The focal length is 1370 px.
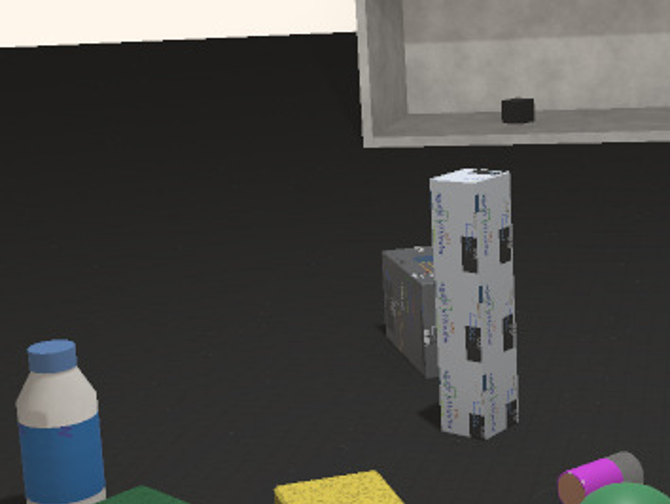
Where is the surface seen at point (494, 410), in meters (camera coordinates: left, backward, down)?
(-0.114, -0.985, 0.113)

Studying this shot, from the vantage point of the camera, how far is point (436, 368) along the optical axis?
1121 mm

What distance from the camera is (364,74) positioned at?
235.7 centimetres

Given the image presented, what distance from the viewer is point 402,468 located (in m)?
0.938

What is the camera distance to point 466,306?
3.164ft

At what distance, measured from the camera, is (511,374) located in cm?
99.9

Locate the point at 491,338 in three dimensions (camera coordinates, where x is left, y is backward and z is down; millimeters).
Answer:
(-110, -973, 61)

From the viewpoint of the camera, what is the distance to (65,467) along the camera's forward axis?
86.8 centimetres

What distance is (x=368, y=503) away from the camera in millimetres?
801

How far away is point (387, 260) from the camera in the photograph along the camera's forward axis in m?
1.212

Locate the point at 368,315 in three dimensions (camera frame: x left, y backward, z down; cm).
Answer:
(-3.2, -132.1, 6.1)

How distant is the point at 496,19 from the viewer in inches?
101.70
